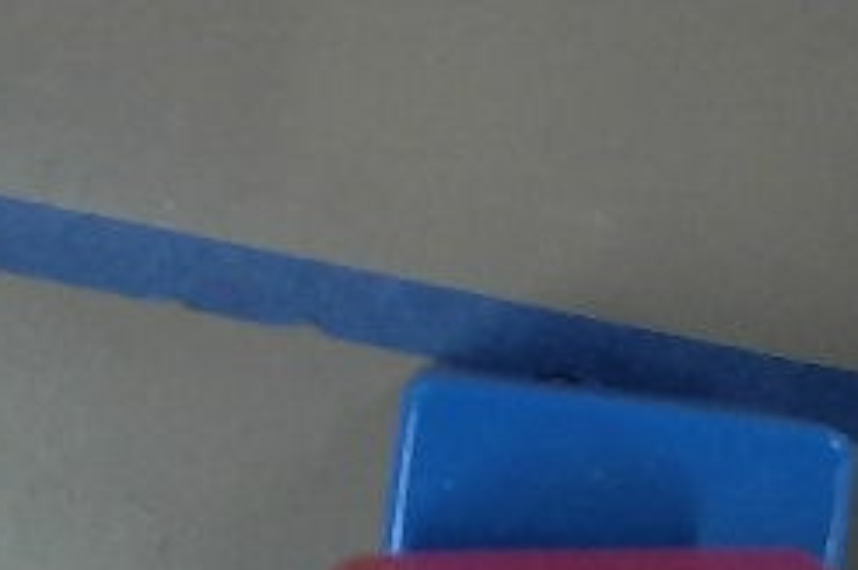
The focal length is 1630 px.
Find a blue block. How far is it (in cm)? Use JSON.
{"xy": [506, 466], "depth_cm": 17.6}
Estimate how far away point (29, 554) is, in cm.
22.4
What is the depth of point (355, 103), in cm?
22.1
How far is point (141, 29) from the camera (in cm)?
22.0
